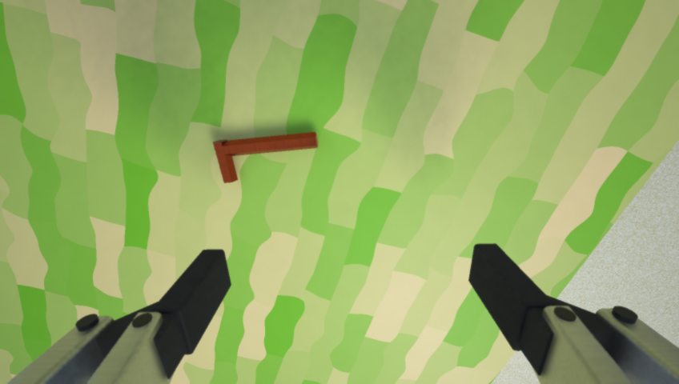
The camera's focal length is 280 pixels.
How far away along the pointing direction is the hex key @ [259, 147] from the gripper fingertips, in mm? Approx. 38 mm.
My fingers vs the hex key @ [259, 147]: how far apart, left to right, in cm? My estimate is 4.3 cm left.
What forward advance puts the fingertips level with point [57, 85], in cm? 4.6 cm from the fingertips.
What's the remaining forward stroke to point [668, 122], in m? 0.042 m ahead.
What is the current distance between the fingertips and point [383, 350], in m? That's about 0.116 m.
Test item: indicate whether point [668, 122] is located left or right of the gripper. Should be right.
